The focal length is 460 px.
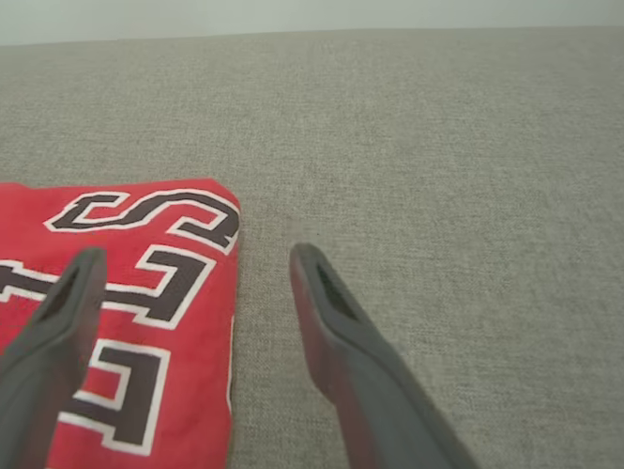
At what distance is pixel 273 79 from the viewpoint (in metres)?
0.280

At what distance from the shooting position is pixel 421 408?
0.073m

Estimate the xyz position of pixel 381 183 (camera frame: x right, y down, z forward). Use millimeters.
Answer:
(29, -22, 206)

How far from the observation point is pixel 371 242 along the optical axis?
0.598 feet

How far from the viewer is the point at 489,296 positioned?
169 mm

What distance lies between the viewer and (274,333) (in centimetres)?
15.4

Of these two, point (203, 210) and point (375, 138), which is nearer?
point (203, 210)

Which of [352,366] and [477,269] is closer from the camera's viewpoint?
[352,366]

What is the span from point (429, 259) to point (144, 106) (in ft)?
0.582

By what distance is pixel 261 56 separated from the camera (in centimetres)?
30.6

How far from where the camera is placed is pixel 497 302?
16.7 cm

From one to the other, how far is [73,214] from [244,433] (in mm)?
92

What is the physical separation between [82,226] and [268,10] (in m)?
0.430

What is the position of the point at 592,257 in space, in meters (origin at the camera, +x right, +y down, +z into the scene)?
(0.099, 0.009, 0.184)

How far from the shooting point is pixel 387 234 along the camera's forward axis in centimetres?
18.6

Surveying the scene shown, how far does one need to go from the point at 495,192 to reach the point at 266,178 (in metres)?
0.094

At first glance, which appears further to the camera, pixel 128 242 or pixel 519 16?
pixel 519 16

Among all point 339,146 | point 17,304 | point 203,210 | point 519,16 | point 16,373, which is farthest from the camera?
point 519,16

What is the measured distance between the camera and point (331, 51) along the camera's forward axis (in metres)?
0.311

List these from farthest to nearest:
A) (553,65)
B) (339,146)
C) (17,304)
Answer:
1. (553,65)
2. (339,146)
3. (17,304)

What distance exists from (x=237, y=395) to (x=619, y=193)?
0.175m

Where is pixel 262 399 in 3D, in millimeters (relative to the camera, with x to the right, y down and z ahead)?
(-15, 50, 139)

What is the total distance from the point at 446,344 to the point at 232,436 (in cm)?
7.3
